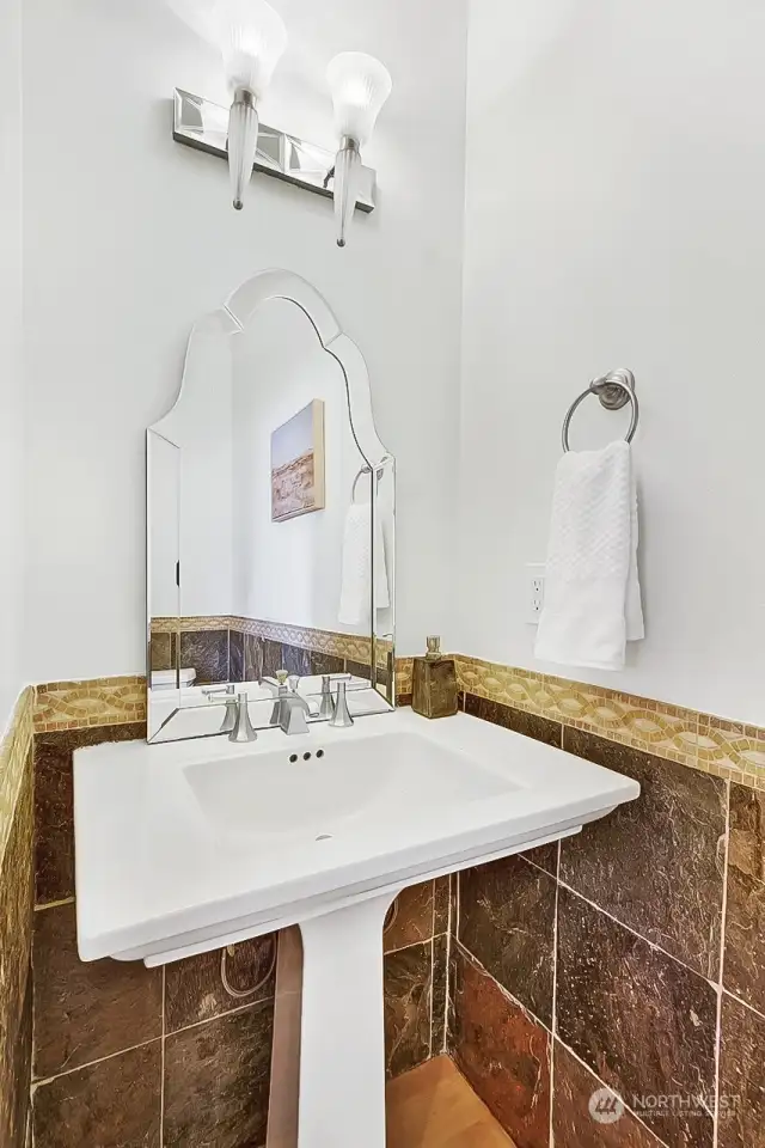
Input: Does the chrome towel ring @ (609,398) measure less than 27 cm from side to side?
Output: Yes.
